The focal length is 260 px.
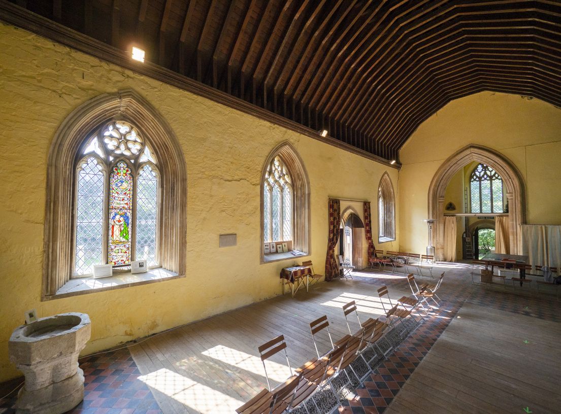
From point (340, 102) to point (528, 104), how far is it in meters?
8.38

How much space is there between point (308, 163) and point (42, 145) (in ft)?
21.9

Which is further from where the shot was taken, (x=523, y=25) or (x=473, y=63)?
(x=473, y=63)

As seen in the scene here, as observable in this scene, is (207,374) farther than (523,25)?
No

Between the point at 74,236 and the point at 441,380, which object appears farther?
the point at 74,236

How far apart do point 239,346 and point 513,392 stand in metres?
4.04

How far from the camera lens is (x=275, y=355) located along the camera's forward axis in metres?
4.33

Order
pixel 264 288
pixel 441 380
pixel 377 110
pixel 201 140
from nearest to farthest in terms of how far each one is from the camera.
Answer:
1. pixel 441 380
2. pixel 201 140
3. pixel 264 288
4. pixel 377 110

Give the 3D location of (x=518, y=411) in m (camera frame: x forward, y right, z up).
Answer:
(3.12, 2.89, -2.48)

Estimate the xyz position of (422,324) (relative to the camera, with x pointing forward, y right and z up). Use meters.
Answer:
(5.65, 3.13, -2.60)

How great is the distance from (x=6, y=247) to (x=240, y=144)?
4754mm

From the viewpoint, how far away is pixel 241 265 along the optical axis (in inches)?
262

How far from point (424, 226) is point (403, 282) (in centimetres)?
580

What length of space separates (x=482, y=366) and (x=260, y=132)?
677 centimetres

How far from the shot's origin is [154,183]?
5.78 metres

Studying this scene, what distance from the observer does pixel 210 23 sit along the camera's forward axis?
572 cm

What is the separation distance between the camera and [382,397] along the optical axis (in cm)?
334

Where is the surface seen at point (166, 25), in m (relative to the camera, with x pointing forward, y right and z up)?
(5.48, -2.43, 3.88)

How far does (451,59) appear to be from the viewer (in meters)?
9.06

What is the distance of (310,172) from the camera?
884 centimetres

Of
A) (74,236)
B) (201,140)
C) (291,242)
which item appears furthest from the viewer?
(291,242)

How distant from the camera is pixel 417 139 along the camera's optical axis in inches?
546

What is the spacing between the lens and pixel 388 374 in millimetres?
3834
